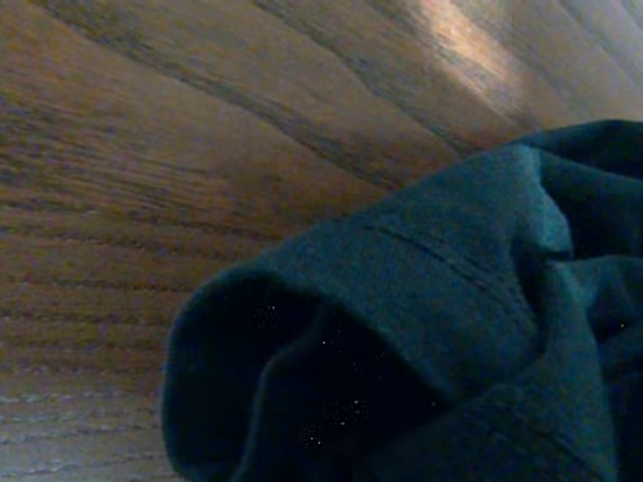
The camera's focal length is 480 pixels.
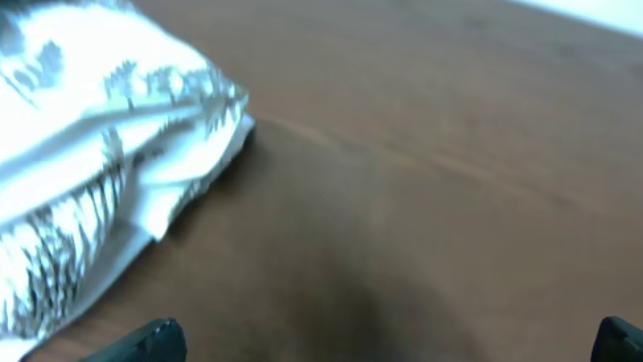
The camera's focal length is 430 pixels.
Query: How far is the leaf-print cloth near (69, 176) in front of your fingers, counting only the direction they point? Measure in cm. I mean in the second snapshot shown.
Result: 6.3
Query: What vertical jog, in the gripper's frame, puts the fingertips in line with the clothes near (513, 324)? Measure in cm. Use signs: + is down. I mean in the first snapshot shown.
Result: -3.5
